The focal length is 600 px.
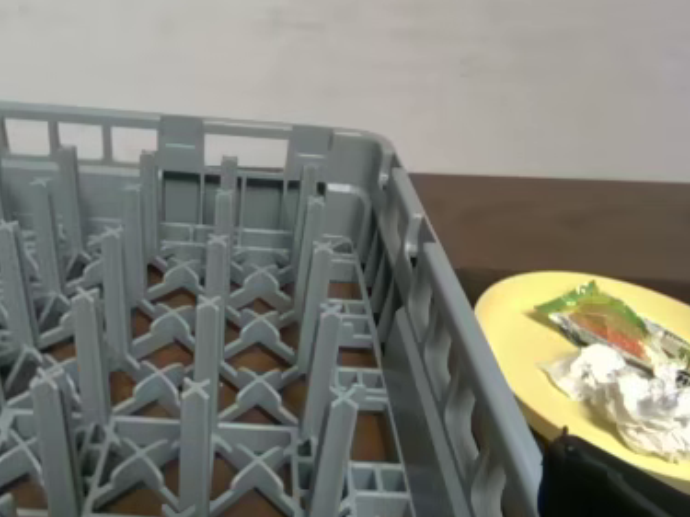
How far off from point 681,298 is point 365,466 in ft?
1.081

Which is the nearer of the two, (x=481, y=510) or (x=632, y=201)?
(x=481, y=510)

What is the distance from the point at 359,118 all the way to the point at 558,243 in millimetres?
220

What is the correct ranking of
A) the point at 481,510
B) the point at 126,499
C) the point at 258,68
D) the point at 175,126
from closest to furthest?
the point at 481,510
the point at 126,499
the point at 175,126
the point at 258,68

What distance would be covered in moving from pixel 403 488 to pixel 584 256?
1.081ft

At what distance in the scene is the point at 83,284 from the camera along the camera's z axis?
0.382m

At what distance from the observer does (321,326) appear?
0.255 m

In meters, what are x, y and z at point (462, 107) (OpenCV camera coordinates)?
(0.116, -0.152, 0.627)

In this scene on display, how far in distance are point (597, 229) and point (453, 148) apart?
15.9 centimetres

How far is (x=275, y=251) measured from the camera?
44.5 cm

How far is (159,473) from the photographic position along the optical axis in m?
0.258

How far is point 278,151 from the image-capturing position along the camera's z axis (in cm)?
45.8

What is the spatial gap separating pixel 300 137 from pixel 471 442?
0.265 meters

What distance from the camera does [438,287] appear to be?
280 millimetres

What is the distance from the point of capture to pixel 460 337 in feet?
0.815

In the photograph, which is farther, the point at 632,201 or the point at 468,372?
the point at 632,201

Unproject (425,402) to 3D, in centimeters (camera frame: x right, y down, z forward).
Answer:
(3.5, 6.5, 27.8)

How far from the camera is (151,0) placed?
510 millimetres

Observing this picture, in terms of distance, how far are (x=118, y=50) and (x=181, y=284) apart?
26.0 centimetres

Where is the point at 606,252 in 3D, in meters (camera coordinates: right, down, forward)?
(0.224, -0.005, 0.556)

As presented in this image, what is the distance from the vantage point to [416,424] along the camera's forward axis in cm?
28.4

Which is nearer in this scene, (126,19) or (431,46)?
(126,19)

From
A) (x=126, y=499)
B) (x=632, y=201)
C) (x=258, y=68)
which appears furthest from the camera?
(x=632, y=201)
